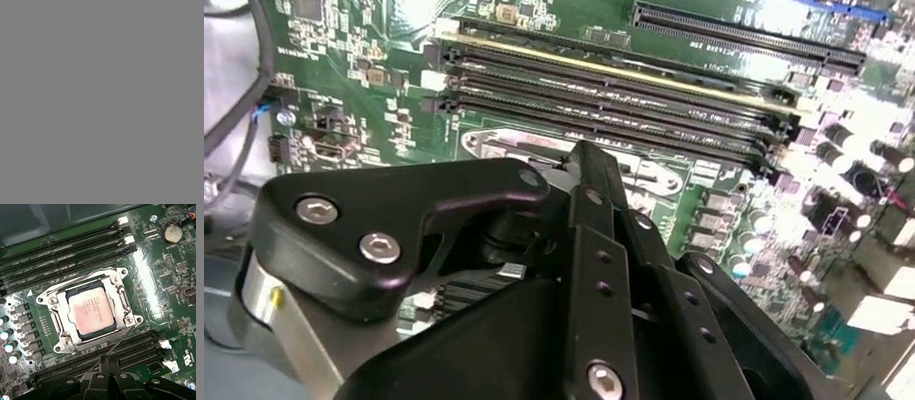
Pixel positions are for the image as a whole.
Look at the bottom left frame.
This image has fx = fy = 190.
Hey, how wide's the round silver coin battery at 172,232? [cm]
2.3 cm.
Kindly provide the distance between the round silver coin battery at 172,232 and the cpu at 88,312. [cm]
12.8 cm.
